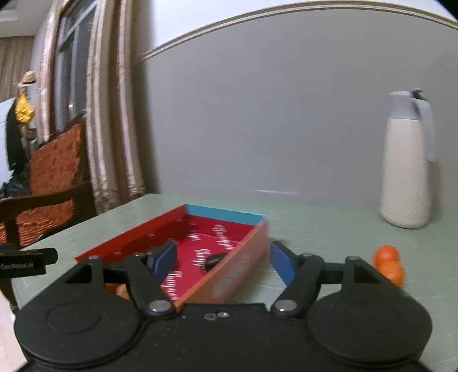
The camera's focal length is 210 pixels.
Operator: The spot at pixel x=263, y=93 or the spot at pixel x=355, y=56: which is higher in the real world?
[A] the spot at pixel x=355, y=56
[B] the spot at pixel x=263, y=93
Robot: A
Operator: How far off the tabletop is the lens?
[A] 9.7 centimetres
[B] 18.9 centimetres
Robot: B
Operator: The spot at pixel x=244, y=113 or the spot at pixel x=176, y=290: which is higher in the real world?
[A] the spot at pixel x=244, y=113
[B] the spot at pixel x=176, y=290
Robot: A
